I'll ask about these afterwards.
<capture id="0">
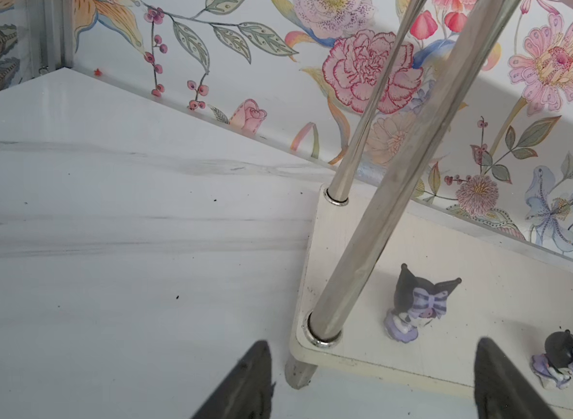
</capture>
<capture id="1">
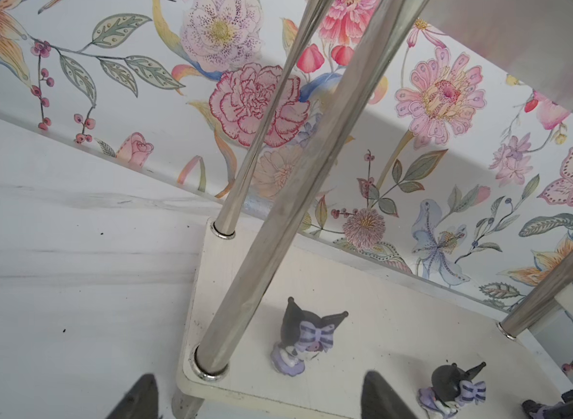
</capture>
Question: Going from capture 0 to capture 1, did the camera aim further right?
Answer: yes

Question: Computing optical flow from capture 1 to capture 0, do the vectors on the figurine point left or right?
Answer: right

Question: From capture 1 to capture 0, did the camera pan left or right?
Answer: left

